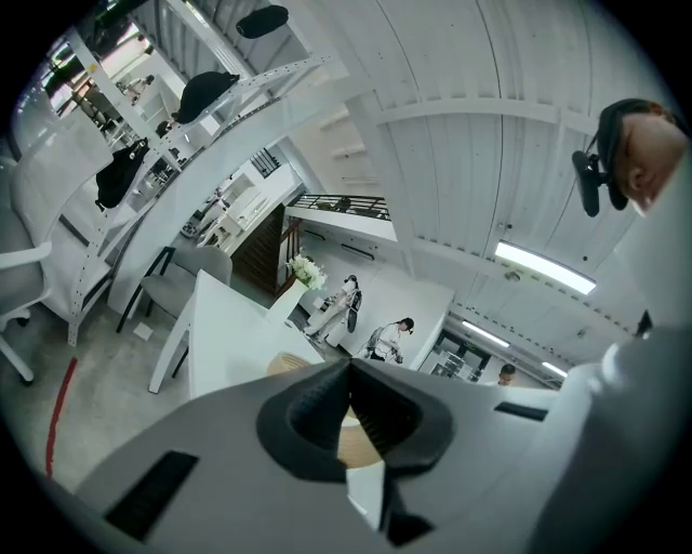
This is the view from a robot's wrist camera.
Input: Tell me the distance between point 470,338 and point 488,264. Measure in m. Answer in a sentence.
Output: A straight line from point 470,338 to point 488,264 would be 3.121 m long.
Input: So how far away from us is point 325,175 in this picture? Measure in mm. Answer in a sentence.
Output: Relative to the camera, point 325,175 sits at a depth of 6176 mm.
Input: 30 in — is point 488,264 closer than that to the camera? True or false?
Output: false
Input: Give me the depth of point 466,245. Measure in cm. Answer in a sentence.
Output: From the viewpoint of this photo, point 466,245 is 207.8 cm away.
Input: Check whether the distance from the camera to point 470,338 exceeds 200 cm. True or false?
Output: true
